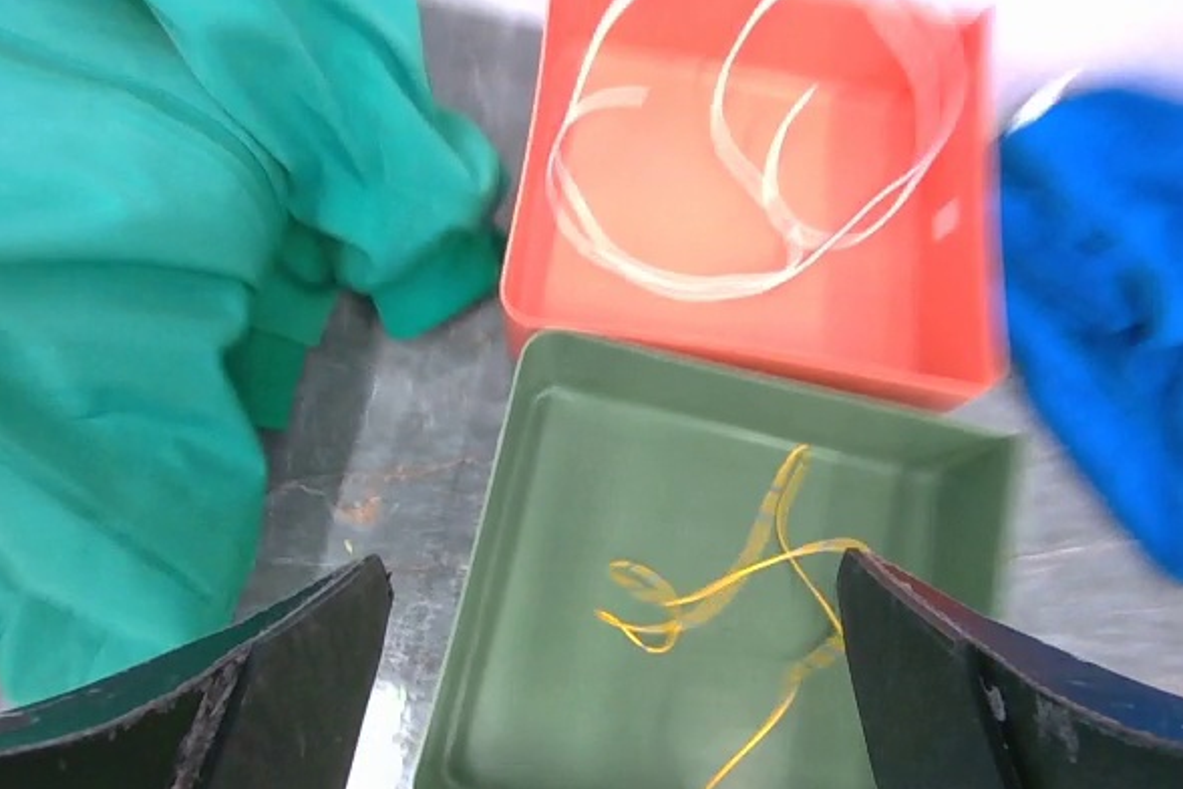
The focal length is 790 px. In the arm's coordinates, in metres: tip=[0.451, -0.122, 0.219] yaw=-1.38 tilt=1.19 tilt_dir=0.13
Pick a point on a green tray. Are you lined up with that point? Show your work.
Green tray: at (570, 435)
Going straight down, the gripper lands at: (549, 657)
Gap right in the image ≈ 0.006 m
Gap up in the image ≈ 0.096 m
Image right, in the arm's axes = (cos(yaw), sin(yaw)) = (cos(-1.38), sin(-1.38)) = (0.190, -0.982)
Image up, in the arm's axes = (-sin(yaw), cos(yaw)) = (0.982, 0.190)
Move = gap right × image right + gap up × image up = 0.006 × (0.190, -0.982) + 0.096 × (0.982, 0.190) = (0.095, 0.012) m
Goal = tip + move = (0.451, -0.122) + (0.095, 0.012) = (0.546, -0.110) m
Length of the move = √(0.095² + 0.012²) = 0.096 m
Lined up (within 0.02 m)? 0.096 ≥ 0.02, so no
